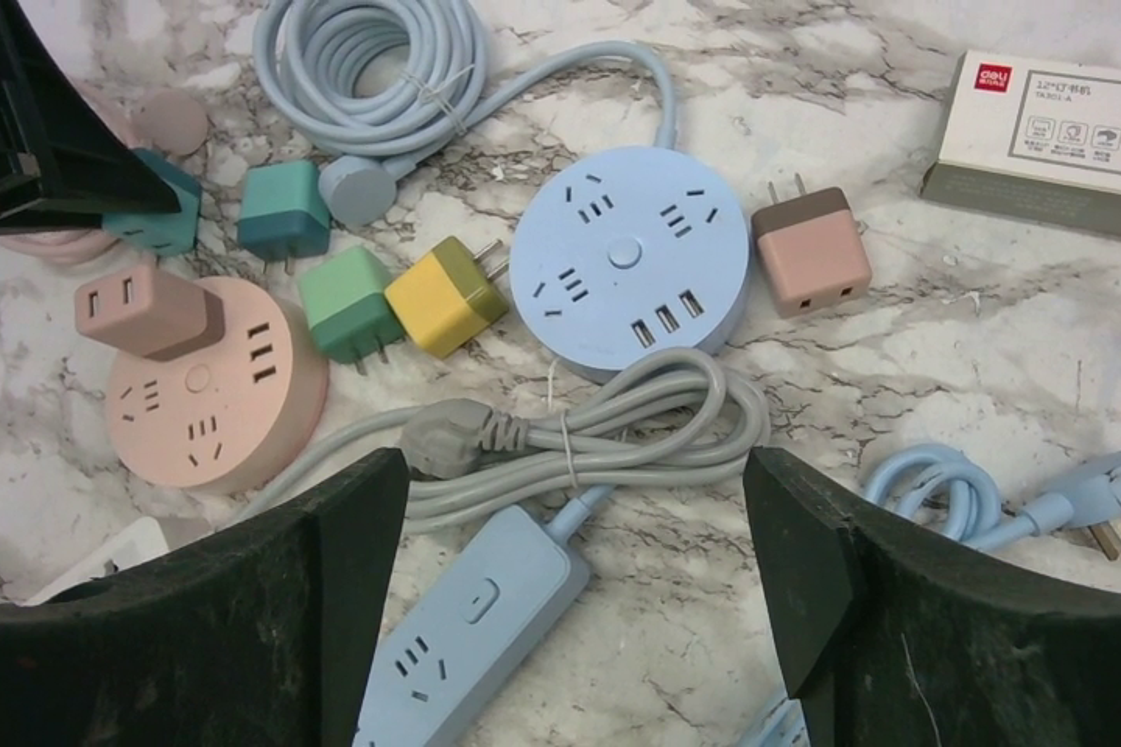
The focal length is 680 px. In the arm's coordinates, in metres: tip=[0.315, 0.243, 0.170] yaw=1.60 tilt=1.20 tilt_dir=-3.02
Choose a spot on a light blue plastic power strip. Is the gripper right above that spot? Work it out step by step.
Light blue plastic power strip: at (478, 615)
Going straight down, the gripper lands at: (666, 525)
Gap right in the image ≈ -0.073 m
Gap up in the image ≈ -0.036 m
Image right, in the arm's axes = (cos(yaw), sin(yaw)) = (cos(1.60), sin(1.60)) = (-0.029, 1.000)
Image up, in the arm's axes = (-sin(yaw), cos(yaw)) = (-1.000, -0.029)
Move = gap right × image right + gap up × image up = -0.073 × (-0.029, 1.000) + (-0.036) × (-1.000, -0.029) = (0.038, -0.072) m
New position = tip + move = (0.315, 0.243) + (0.038, -0.072) = (0.353, 0.171) m
Distance to move = √(0.038² + (-0.072)²) = 0.081 m
Lined up (within 0.02 m)? 0.081 ≥ 0.02, so no
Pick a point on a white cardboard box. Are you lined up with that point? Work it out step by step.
White cardboard box: at (1101, 148)
Going straight down, the gripper lands at: (666, 525)
Gap right in the image ≈ 0.181 m
Gap up in the image ≈ 0.137 m
Image right, in the arm's axes = (cos(yaw), sin(yaw)) = (cos(1.60), sin(1.60)) = (-0.029, 1.000)
Image up, in the arm's axes = (-sin(yaw), cos(yaw)) = (-1.000, -0.029)
Move = gap right × image right + gap up × image up = 0.181 × (-0.029, 1.000) + 0.137 × (-1.000, -0.029) = (-0.142, 0.177) m
New position = tip + move = (0.315, 0.243) + (-0.142, 0.177) = (0.173, 0.420) m
Distance to move = √((-0.142)² + 0.177²) = 0.227 m
Lined up (within 0.02 m)? 0.227 ≥ 0.02, so no
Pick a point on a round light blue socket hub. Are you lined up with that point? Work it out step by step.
Round light blue socket hub: at (629, 257)
Going straight down, the gripper lands at: (666, 525)
Gap right in the image ≈ -0.009 m
Gap up in the image ≈ 0.113 m
Image right, in the arm's axes = (cos(yaw), sin(yaw)) = (cos(1.60), sin(1.60)) = (-0.029, 1.000)
Image up, in the arm's axes = (-sin(yaw), cos(yaw)) = (-1.000, -0.029)
Move = gap right × image right + gap up × image up = -0.009 × (-0.029, 1.000) + 0.113 × (-1.000, -0.029) = (-0.113, -0.012) m
New position = tip + move = (0.315, 0.243) + (-0.113, -0.012) = (0.202, 0.231) m
Distance to move = √((-0.113)² + (-0.012)²) = 0.114 m
Lined up (within 0.02 m)? 0.114 ≥ 0.02, so no
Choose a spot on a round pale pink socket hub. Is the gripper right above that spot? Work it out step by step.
Round pale pink socket hub: at (215, 411)
Going straight down, the gripper lands at: (666, 525)
Gap right in the image ≈ -0.212 m
Gap up in the image ≈ 0.056 m
Image right, in the arm's axes = (cos(yaw), sin(yaw)) = (cos(1.60), sin(1.60)) = (-0.029, 1.000)
Image up, in the arm's axes = (-sin(yaw), cos(yaw)) = (-1.000, -0.029)
Move = gap right × image right + gap up × image up = -0.212 × (-0.029, 1.000) + 0.056 × (-1.000, -0.029) = (-0.050, -0.214) m
New position = tip + move = (0.315, 0.243) + (-0.050, -0.214) = (0.265, 0.029) m
Distance to move = √((-0.050)² + (-0.214)²) = 0.220 m
Lined up (within 0.02 m)? 0.220 ≥ 0.02, so no
